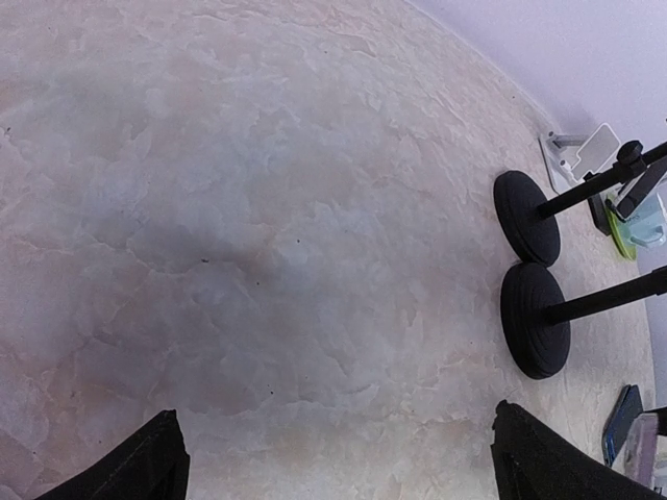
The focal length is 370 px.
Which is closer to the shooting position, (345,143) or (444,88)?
(345,143)

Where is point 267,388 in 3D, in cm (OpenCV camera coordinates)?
(-3.3, 6.8, 17.2)

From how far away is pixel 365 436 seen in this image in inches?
7.44

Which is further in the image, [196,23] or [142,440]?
[196,23]

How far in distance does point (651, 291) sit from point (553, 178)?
0.278 metres

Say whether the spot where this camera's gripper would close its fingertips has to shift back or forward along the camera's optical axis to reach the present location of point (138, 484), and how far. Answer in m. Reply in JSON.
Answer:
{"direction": "back", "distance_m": 0.028}

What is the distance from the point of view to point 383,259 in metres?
0.239

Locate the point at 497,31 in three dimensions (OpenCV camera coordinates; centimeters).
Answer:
(26.3, -35.3, 48.1)

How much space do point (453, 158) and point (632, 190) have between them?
41.2cm

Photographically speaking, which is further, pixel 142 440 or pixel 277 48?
pixel 277 48

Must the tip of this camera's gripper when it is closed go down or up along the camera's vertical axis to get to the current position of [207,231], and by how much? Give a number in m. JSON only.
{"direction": "up", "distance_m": 0.060}

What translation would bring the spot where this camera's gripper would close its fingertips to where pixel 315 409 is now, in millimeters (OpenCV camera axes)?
(-11, 33, 86)

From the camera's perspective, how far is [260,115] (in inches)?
9.01

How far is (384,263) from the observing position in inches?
9.40

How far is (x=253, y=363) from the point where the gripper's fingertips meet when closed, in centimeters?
9.0

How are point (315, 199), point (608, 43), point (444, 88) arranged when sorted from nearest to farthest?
point (315, 199)
point (444, 88)
point (608, 43)

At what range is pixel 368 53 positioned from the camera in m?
0.323

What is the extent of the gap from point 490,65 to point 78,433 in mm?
645

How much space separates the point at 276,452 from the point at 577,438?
0.338 metres

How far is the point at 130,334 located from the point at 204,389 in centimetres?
4.3

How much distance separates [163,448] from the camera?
0.080m

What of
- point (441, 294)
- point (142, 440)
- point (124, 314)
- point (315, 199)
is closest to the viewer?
point (142, 440)

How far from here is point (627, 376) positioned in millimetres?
430

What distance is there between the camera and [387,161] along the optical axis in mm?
276

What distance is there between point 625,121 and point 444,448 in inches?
30.00

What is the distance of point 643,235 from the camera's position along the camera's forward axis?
0.522 m

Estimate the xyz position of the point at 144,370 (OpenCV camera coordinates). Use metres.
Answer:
(-0.086, 0.054, 0.145)
